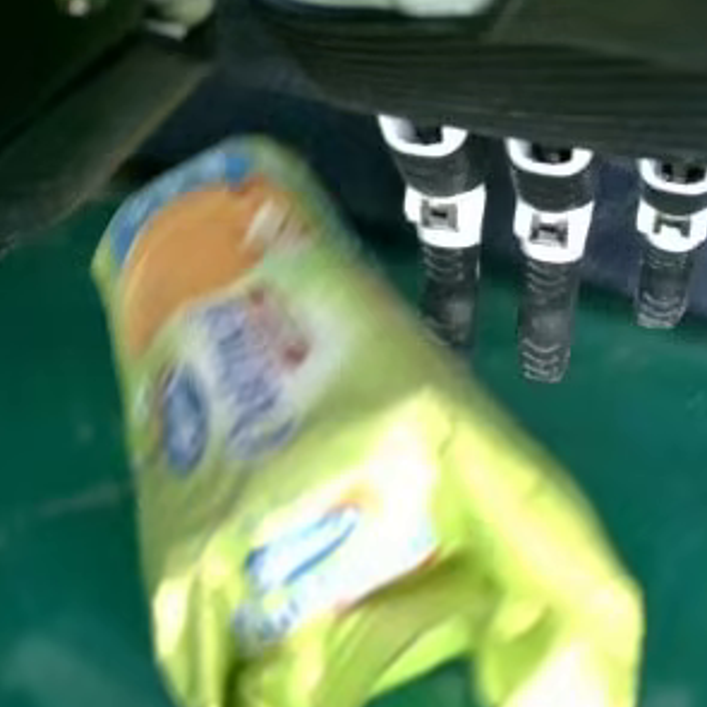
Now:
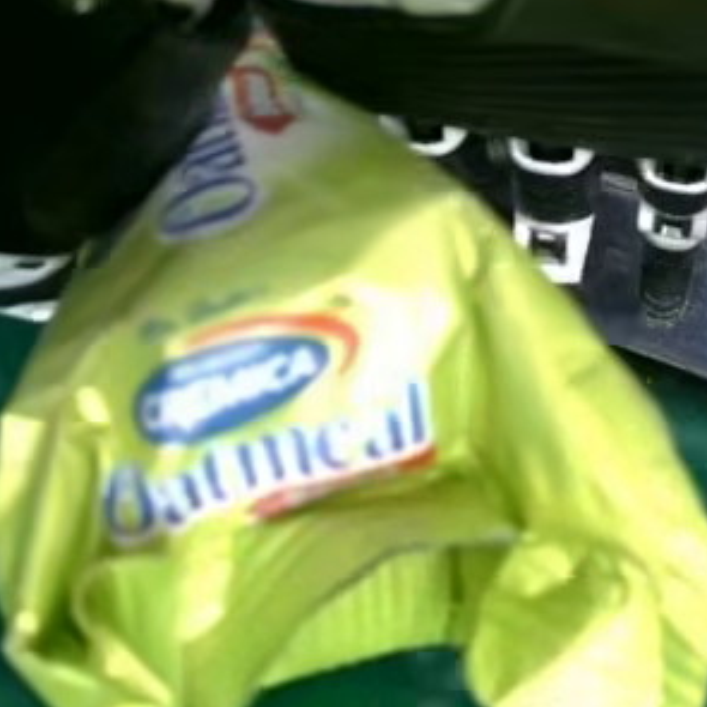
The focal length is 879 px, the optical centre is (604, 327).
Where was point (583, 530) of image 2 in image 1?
[541, 593]
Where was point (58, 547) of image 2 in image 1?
[219, 661]
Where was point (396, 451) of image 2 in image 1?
[413, 559]
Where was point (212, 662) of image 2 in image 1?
out of view
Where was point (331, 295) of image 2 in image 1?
[355, 477]
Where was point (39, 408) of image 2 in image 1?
[188, 577]
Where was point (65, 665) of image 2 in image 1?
out of view
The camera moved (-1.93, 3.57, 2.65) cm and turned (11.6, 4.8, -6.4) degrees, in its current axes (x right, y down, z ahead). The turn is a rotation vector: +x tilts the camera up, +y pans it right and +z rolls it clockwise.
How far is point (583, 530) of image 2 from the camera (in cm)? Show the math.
In image 1: (541, 593)
Lens distortion: too large to triangulate
Estimated depth ~ 6.8 cm
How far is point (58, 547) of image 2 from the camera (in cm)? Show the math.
In image 1: (219, 661)
Lens distortion: too large to triangulate
Estimated depth ~ 5.3 cm
